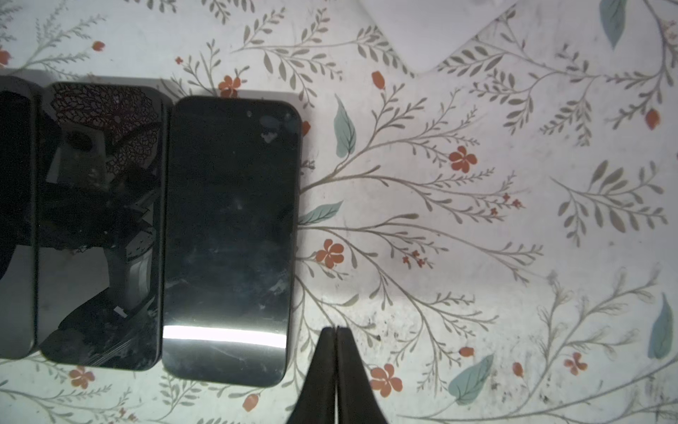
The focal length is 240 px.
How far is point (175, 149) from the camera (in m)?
0.127
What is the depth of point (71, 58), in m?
0.137
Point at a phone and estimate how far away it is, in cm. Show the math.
Position in the image: (234, 153)
Edges: (220, 382), (237, 99)
Apparent size = √((237 - 220)² + (382 - 99)²) = 284 px
True size ≈ 14.5 cm
Depth = focal length × true size / apparent size = 240 × 14.5 / 284 = 12.3 cm
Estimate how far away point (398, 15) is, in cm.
12.7
